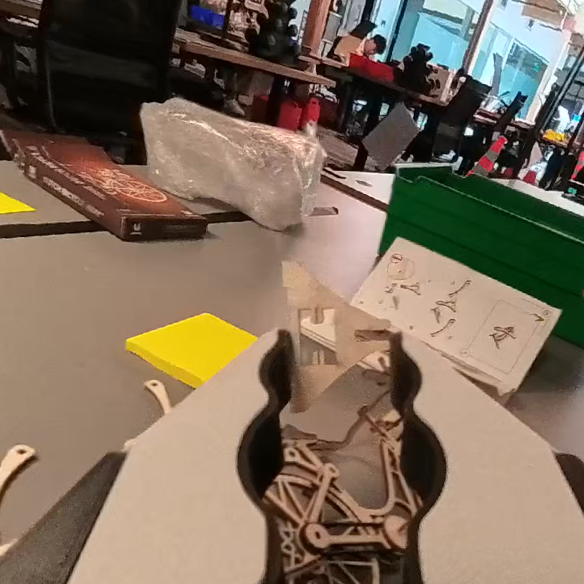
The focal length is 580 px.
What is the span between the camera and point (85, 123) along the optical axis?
7.442 feet

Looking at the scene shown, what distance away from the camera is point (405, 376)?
0.401 feet

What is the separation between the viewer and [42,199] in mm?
572

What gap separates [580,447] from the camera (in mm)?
393

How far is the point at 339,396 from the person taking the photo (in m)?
0.38

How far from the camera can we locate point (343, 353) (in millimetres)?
146

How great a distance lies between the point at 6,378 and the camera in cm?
31.1
